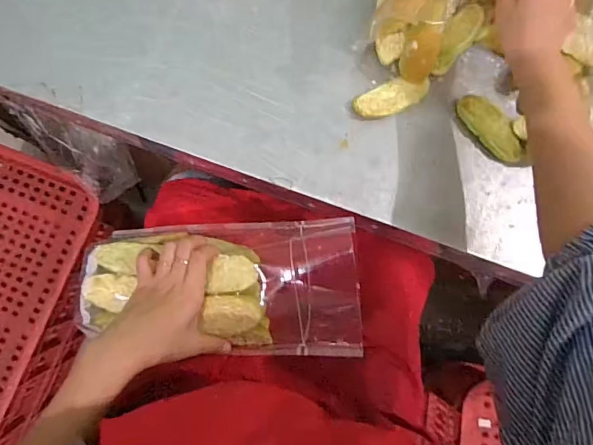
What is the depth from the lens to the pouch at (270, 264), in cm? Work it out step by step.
Opposite edges: (79, 287), (360, 287)
Actual span across the line of sight ≈ 30.1 cm
Apparent span = 360 − 79 = 281 px
Focal length ≈ 440 px
Depth = focal length × actual span / apparent span = 440 × 30.1 / 281 = 47.1 cm
